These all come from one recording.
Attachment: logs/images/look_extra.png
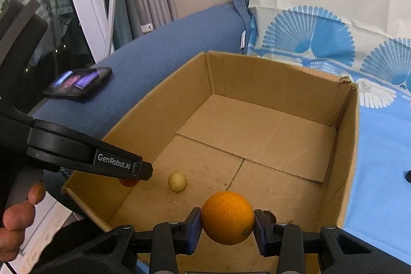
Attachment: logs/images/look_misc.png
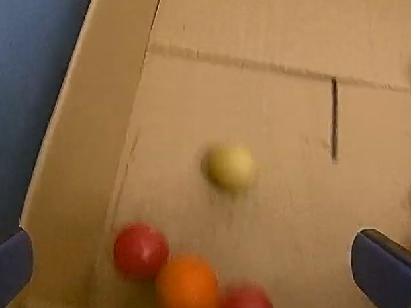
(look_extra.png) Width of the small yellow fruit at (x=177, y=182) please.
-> 28 mm
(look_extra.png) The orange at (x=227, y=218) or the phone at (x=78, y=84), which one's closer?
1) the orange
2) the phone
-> 1) the orange
